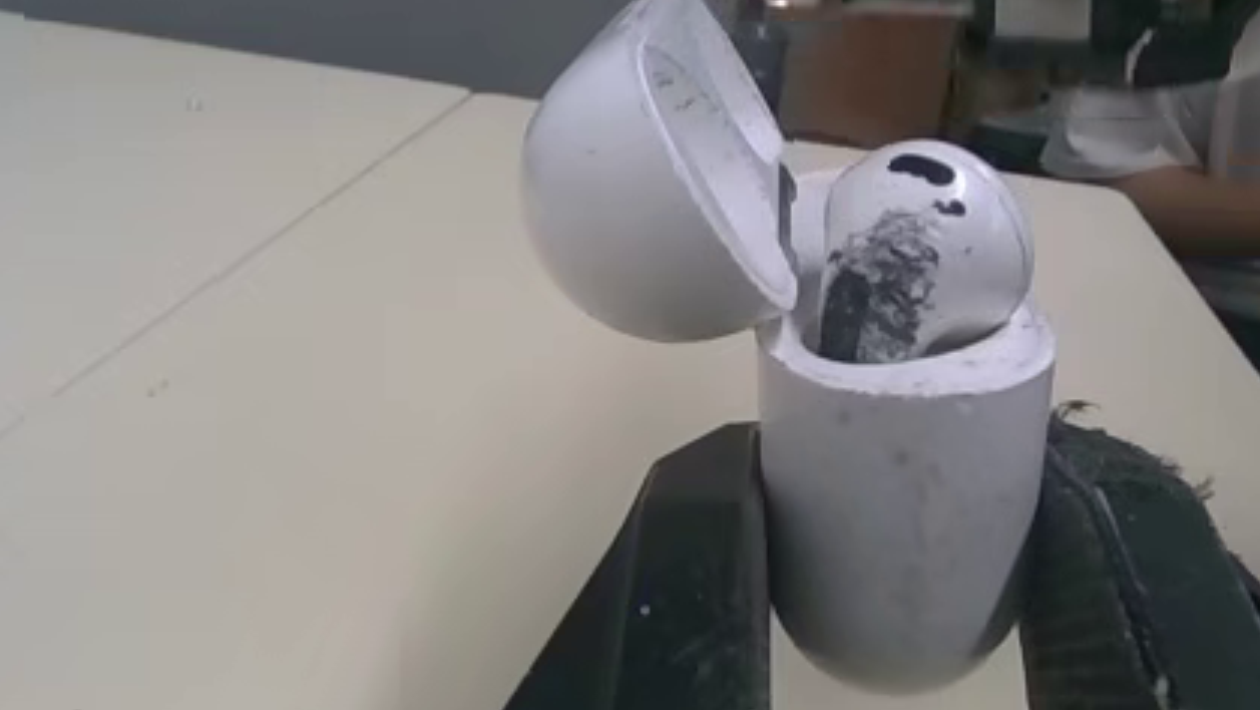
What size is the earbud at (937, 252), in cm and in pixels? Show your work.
True size: about 1.4 cm
Opposite edges: (828, 252), (1029, 252)
Size in the image = 1029 - 828 = 201 px
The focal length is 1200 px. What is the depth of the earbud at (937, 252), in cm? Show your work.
Depth = focal length * true size / size in the image = 1200 * 1.4 / 201 = 8.4 cm
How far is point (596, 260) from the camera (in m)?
0.082
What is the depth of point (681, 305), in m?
0.083
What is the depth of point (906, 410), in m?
0.074
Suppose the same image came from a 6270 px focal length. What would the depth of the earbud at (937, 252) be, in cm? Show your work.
Depth = focal length * true size / size in the image = 6270 * 1.4 / 201 = 43.7 cm
